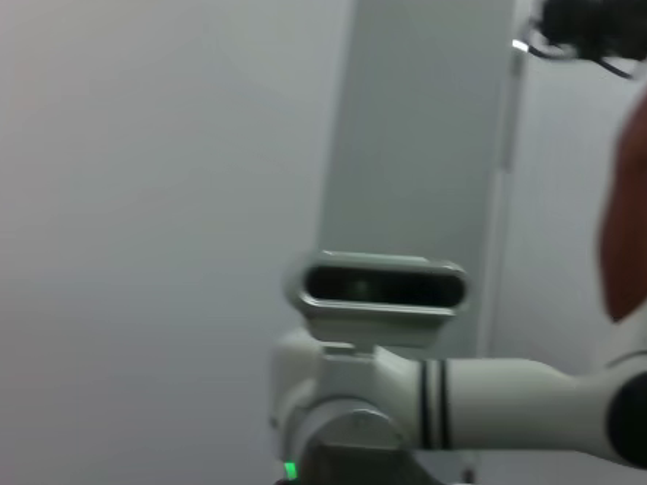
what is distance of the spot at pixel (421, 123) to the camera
The camera is separated from the spot at pixel (421, 123) by 145.3 centimeters.

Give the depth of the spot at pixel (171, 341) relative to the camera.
The spot at pixel (171, 341) lies at roughly 81.0 centimeters from the camera.

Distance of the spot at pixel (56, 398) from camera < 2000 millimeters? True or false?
true

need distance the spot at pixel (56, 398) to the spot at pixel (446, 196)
The spot at pixel (56, 398) and the spot at pixel (446, 196) are 79.0 centimeters apart.

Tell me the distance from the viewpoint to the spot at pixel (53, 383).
The spot at pixel (53, 383) lies at roughly 78.7 centimeters from the camera.

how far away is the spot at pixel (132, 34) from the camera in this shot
The distance between the lens and the spot at pixel (132, 34) is 86.9 centimeters.

